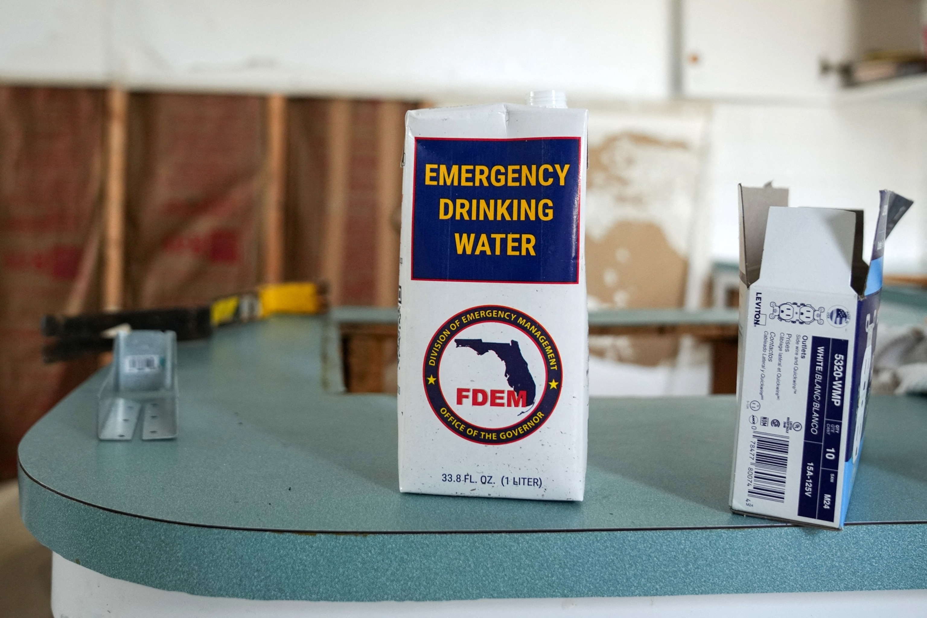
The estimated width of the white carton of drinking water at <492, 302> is 9.6 centimeters.
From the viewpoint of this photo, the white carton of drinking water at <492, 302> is 53.6 centimeters away.
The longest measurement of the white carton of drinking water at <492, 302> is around 20.3 centimeters.
